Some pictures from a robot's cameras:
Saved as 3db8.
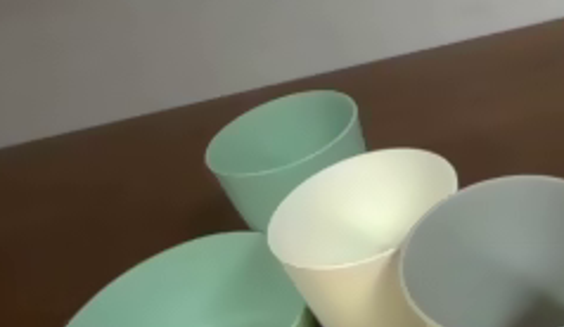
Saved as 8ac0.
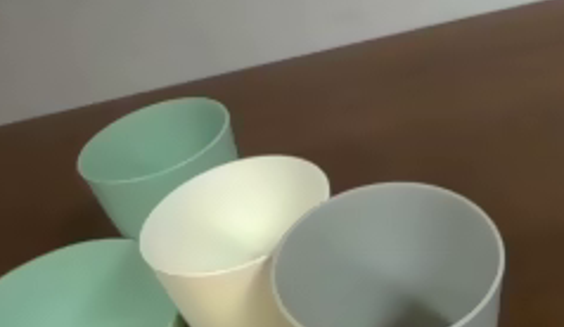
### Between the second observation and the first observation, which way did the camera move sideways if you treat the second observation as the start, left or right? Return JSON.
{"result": "left"}

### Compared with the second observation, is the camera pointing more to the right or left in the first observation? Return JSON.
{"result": "left"}

